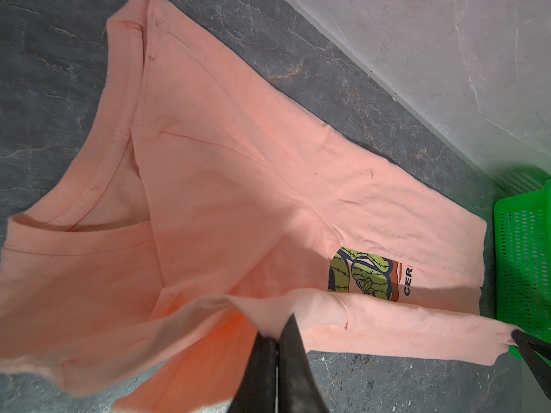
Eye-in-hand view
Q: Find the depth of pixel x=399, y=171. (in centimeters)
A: about 35.7 cm
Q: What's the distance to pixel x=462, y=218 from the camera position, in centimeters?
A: about 44.9 cm
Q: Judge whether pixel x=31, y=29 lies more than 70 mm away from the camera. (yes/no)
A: yes
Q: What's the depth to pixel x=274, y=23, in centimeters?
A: about 26.5 cm
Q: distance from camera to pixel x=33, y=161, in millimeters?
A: about 164 mm
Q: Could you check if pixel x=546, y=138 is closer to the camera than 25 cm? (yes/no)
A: no
